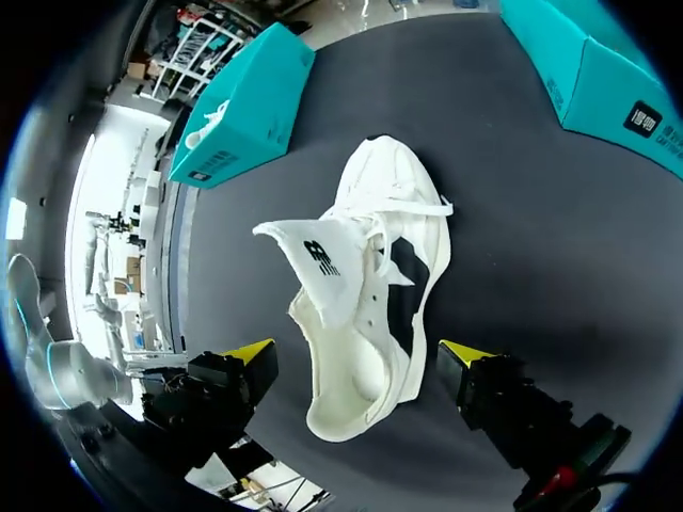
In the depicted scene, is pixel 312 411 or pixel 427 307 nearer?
pixel 312 411

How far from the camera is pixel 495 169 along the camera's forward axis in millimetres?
186

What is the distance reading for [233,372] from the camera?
0.067m

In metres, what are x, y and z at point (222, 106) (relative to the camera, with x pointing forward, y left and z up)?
(0.319, 0.284, 0.327)

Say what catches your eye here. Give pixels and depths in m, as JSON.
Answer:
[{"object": "shoe", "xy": [367, 267], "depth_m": 0.152}]

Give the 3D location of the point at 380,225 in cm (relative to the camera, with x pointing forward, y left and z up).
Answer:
(15.9, -1.6, 2.6)

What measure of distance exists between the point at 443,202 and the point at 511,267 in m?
0.095

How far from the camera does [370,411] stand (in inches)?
5.94

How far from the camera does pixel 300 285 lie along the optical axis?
30.9cm

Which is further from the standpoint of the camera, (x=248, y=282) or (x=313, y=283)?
(x=248, y=282)

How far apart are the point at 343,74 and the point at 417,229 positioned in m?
0.342

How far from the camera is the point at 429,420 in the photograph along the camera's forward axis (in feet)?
0.673

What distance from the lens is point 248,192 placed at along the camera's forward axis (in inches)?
15.72

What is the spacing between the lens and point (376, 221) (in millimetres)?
162

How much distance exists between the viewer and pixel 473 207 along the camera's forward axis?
0.199m

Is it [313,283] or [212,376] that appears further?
[313,283]

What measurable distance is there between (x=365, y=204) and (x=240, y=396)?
148 millimetres

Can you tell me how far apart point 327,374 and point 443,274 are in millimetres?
144
